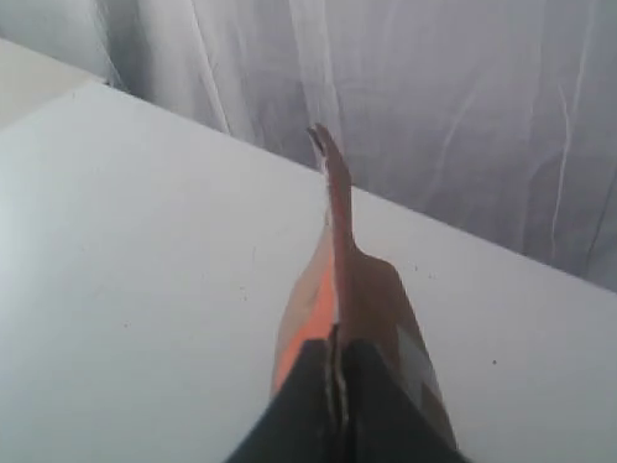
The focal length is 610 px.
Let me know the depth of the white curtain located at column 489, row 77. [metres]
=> About 0.676 m
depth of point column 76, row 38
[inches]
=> About 53.6 in
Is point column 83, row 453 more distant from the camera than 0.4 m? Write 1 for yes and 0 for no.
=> 1
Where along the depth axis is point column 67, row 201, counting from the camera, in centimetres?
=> About 83.7 cm
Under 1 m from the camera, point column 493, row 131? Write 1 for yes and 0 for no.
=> 1
